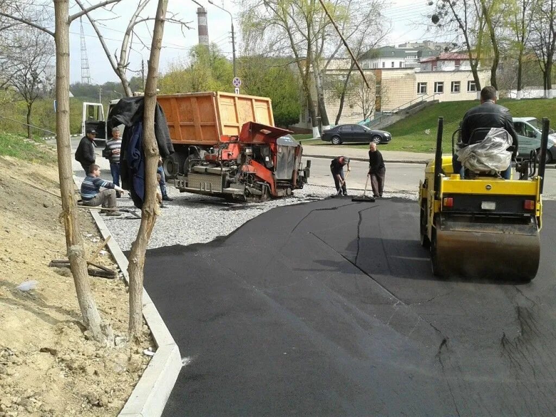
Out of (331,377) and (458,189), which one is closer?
(331,377)

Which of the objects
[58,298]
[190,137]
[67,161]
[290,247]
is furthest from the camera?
[190,137]

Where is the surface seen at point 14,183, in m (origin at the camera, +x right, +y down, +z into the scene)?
(-4.97, -0.47, 11.38)

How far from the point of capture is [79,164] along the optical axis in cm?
2542

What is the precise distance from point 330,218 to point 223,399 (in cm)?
719

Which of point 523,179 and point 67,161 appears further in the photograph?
point 523,179

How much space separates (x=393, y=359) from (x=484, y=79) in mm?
69745

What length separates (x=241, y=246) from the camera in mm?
8828

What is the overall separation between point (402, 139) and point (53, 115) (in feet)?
97.3

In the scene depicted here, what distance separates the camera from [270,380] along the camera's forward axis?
445cm

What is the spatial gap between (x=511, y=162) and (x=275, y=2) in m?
3.46

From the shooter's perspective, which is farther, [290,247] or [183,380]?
[290,247]

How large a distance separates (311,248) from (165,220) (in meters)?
3.83

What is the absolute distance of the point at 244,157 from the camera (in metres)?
13.8

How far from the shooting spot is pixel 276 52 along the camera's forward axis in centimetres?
4481

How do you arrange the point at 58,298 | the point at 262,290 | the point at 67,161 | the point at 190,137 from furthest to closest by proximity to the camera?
the point at 190,137, the point at 262,290, the point at 58,298, the point at 67,161

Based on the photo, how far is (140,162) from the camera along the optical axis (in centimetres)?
516

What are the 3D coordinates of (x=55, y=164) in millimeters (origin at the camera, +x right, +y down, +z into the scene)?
(-7642, -1499, 20625)

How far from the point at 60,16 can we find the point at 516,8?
44.7 m

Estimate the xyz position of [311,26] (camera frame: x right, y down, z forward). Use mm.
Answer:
(2364, -12653, 41906)

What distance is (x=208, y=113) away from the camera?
49.7 feet

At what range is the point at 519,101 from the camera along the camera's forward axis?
143 ft

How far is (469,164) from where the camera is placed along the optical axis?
6980mm
